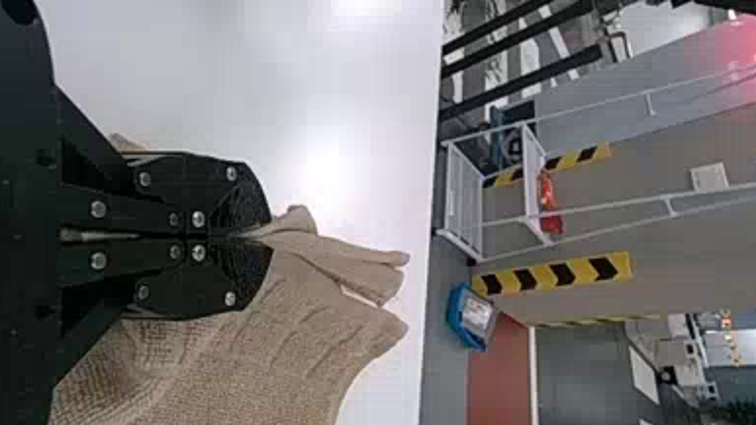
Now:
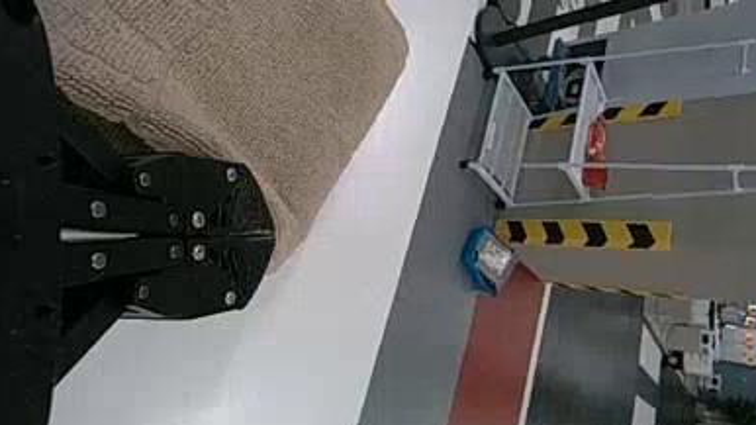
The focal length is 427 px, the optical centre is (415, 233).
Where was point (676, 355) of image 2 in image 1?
[668, 370]
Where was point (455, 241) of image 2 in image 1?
[437, 305]
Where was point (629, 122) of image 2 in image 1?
[570, 167]
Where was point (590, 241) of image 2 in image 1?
[560, 281]
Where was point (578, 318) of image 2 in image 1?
[567, 354]
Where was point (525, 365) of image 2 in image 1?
[528, 412]
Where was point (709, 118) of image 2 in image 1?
[636, 155]
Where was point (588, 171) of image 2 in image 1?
[544, 220]
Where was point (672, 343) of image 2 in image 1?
[661, 360]
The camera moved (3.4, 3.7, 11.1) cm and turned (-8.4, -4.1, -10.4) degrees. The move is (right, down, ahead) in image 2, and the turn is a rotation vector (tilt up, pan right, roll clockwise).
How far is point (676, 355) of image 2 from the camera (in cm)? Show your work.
Match in image 1: (668, 370)
Lens distortion: small
Corrected for the turn = (668, 370) rotated by (8.4, 4.1, 10.4) degrees = (675, 354)
Disparity in x = 675 - 676 = -1 px, too small to triangulate
Depth by eye ≈ 736.3 cm
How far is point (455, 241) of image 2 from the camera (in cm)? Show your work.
Match in image 1: (437, 305)
Lens distortion: small
Corrected for the turn = (437, 305) rotated by (8.4, 4.1, 10.4) degrees = (460, 248)
Disparity in y = 248 - 241 = 7 px, too small to triangulate
Depth by eye ≈ 198.3 cm
